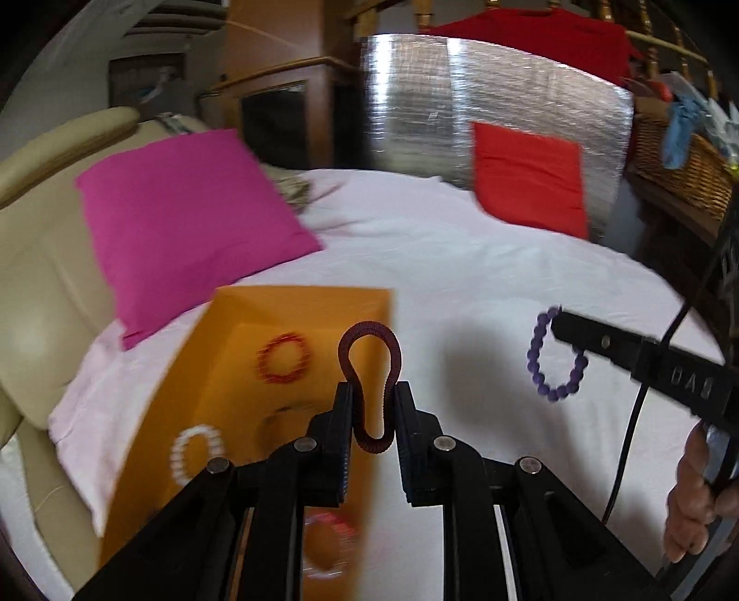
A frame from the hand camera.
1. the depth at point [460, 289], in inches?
15.2 inches.
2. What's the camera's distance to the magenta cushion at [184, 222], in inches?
13.3 inches.
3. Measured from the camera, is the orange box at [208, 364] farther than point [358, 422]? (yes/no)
Yes.
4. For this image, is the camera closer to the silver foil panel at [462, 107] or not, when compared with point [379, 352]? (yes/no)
No.
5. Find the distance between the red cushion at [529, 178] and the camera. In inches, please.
27.0 inches.
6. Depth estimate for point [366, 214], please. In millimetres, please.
570 millimetres.
